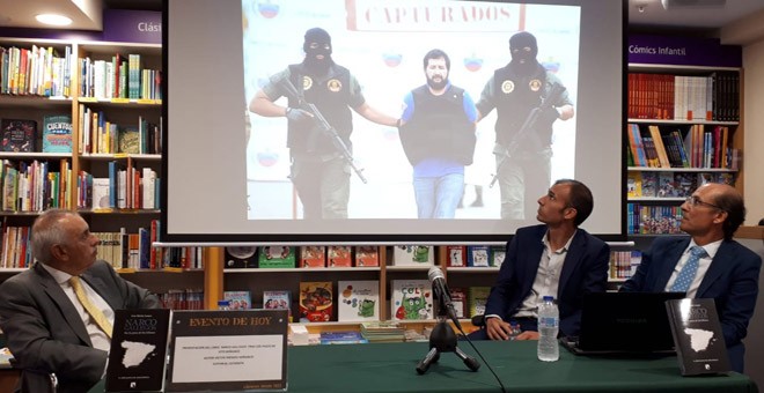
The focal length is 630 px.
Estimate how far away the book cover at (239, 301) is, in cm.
451.2
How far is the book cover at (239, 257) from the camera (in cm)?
441.0
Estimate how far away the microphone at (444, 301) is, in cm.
185.7
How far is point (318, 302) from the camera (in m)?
4.61
